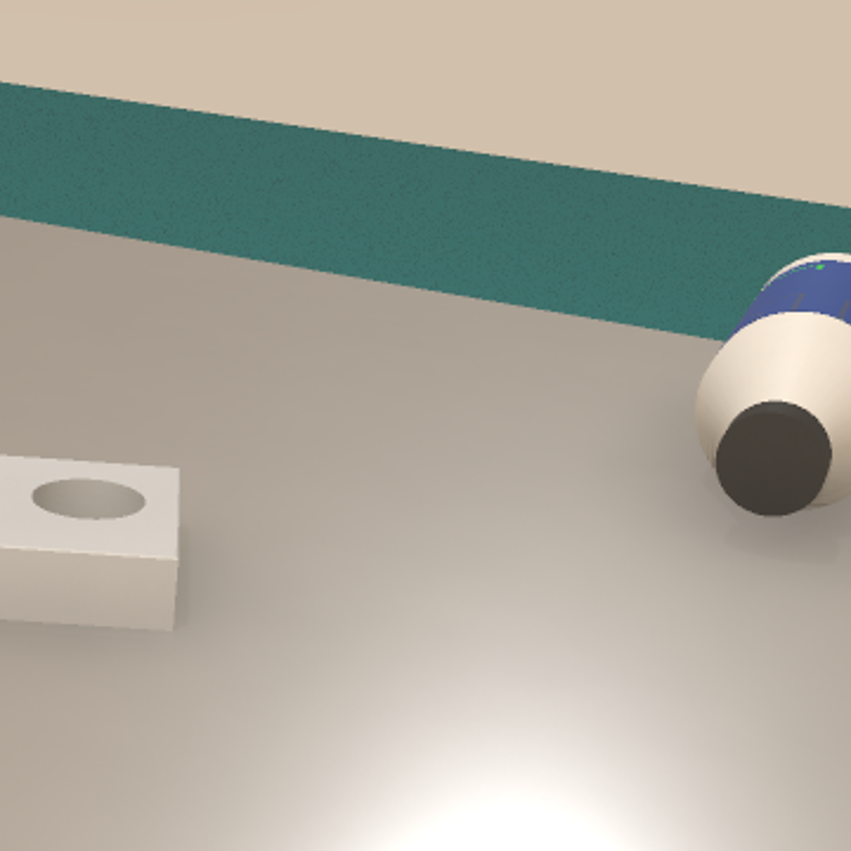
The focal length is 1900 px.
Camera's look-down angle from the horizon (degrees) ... 17
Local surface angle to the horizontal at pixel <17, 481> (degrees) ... 0
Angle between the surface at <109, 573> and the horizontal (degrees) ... 90
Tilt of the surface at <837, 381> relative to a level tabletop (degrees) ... 41
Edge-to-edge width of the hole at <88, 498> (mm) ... 29
